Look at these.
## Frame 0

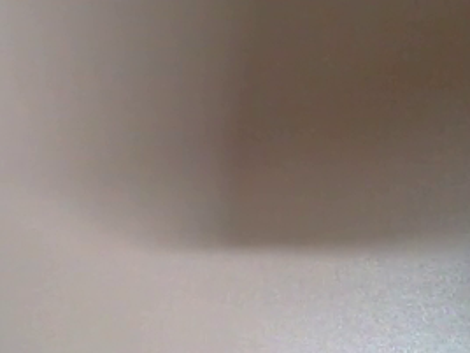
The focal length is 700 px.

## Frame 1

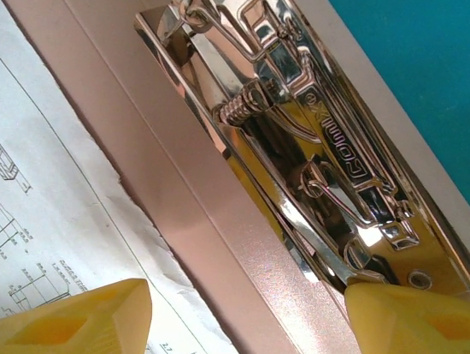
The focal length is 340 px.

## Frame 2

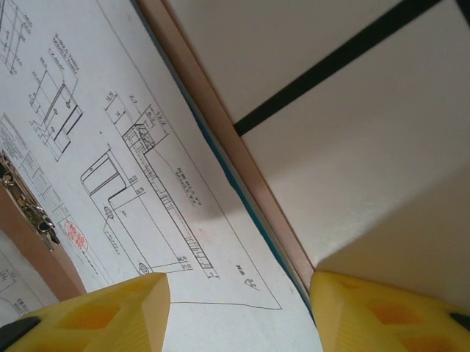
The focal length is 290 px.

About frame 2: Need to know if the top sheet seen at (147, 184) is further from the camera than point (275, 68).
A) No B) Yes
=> B) Yes
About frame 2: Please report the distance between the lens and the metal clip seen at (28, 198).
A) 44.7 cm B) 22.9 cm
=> B) 22.9 cm
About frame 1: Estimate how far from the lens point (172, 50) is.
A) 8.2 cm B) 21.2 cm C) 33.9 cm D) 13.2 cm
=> A) 8.2 cm
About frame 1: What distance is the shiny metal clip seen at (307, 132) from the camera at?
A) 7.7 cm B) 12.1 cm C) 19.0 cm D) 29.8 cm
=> A) 7.7 cm
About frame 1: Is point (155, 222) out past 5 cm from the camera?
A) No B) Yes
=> B) Yes
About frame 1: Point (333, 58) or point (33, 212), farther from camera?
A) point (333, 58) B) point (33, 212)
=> B) point (33, 212)
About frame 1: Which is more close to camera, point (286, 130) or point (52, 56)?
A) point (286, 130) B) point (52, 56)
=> A) point (286, 130)
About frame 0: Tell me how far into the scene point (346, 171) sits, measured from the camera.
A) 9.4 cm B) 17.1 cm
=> A) 9.4 cm
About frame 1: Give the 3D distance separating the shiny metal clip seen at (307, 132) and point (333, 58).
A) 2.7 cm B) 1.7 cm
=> B) 1.7 cm
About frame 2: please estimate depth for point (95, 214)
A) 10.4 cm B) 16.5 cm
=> B) 16.5 cm
